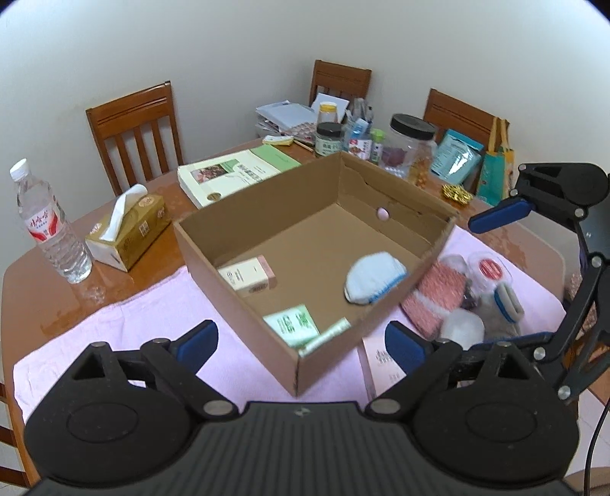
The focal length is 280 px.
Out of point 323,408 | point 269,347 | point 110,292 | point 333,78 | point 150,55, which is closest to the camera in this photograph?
point 323,408

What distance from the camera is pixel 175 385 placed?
6.7 cm

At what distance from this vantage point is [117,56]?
743mm

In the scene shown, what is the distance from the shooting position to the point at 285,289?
37.7 centimetres

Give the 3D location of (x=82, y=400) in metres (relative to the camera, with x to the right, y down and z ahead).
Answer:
(-0.056, 0.037, 0.049)

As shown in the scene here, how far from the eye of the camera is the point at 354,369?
0.983ft

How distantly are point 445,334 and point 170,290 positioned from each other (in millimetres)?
345

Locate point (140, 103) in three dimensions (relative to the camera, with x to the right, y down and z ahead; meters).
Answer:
(-0.679, -0.646, 0.926)

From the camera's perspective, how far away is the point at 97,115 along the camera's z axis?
0.818m

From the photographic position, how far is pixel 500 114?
835 millimetres

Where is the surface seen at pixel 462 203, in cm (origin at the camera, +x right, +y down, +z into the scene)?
(35.1, -11.6, 54.6)

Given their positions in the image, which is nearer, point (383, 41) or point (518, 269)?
point (518, 269)

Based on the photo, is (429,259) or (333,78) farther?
(333,78)

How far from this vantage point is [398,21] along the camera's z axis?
2.979 feet

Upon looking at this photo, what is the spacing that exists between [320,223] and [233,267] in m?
0.175

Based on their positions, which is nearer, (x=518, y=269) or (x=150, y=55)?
(x=518, y=269)

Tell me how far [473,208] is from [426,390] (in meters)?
0.615

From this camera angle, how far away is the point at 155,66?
2.919 ft

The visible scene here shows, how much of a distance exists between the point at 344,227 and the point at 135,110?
105.9 cm

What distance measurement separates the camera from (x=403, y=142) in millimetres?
491

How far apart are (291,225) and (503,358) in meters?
0.409

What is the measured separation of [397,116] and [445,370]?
549 mm

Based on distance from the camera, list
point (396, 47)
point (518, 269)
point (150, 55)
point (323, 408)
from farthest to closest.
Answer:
point (396, 47), point (150, 55), point (518, 269), point (323, 408)
